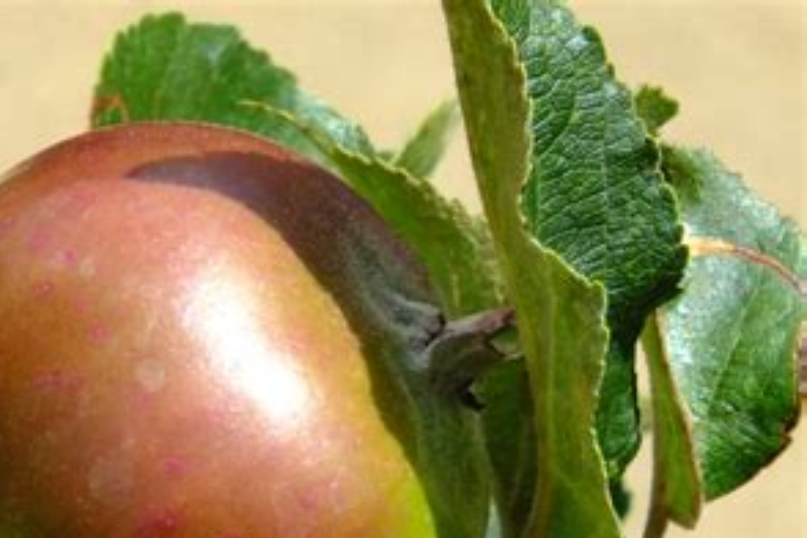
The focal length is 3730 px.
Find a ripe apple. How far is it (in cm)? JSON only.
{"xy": [196, 432], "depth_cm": 36.3}
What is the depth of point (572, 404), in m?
0.382
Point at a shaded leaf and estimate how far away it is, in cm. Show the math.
Pixel: (209, 83)
Opposite edges: (105, 59), (371, 146)
Span in pixels = sqrt((371 - 105)^2 + (146 - 59)^2) = 280 px
Real span ≈ 3.5 cm
Depth = focal length * real span / span in pixels = 3730 * 3.5 / 280 = 46.6 cm
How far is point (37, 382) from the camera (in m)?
0.366
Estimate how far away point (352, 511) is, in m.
0.368
